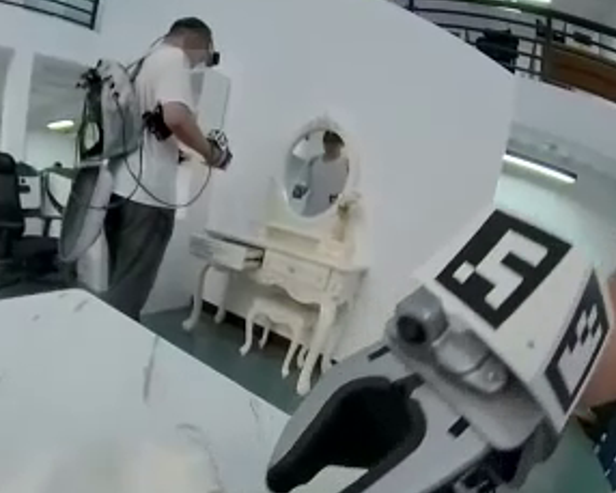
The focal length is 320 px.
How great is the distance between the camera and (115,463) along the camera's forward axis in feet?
0.633

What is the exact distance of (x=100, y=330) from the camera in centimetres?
40.7

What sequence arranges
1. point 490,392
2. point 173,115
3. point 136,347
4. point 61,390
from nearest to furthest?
point 490,392 → point 61,390 → point 136,347 → point 173,115

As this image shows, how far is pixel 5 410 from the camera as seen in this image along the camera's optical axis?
0.190m

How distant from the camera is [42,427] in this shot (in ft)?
0.633

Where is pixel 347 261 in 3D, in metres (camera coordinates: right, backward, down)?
(0.239, -2.063, 0.087)

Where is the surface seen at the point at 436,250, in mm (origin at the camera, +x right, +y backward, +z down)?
(746, -2010, 6)

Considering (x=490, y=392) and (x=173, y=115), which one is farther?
(x=173, y=115)

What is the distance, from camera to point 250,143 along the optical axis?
97.04 inches

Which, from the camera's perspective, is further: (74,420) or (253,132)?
(253,132)

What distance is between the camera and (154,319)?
2.161 meters

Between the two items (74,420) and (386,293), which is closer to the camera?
(74,420)

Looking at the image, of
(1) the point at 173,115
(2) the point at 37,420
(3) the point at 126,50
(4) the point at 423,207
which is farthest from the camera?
(3) the point at 126,50

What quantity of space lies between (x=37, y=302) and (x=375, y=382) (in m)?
0.544

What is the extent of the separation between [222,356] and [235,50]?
232.4 centimetres

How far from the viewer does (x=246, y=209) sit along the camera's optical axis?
2.468 metres

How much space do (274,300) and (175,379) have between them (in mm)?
1720

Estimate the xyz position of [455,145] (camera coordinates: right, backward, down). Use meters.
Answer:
(0.852, -1.983, -0.593)

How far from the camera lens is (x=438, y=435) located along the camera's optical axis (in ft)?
0.451

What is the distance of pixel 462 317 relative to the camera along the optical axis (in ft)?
0.512

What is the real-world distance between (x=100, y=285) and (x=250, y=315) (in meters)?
1.420

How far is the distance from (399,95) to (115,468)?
2307mm

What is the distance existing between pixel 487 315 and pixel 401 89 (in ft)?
7.326
